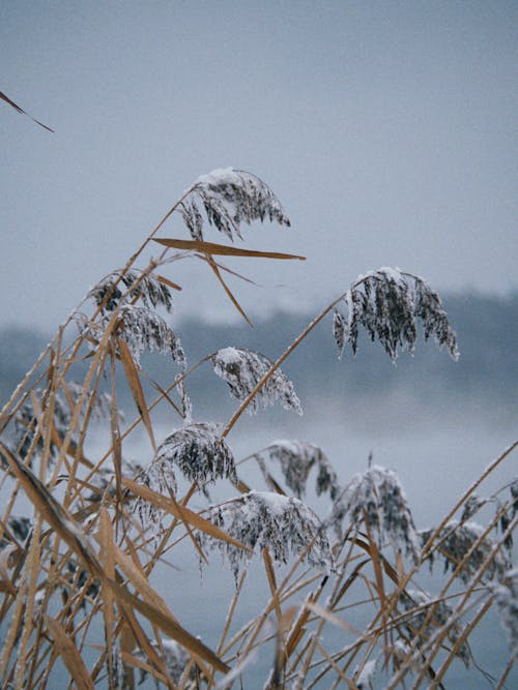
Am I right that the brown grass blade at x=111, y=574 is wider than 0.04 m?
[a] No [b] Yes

a

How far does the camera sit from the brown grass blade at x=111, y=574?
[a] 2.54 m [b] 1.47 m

b

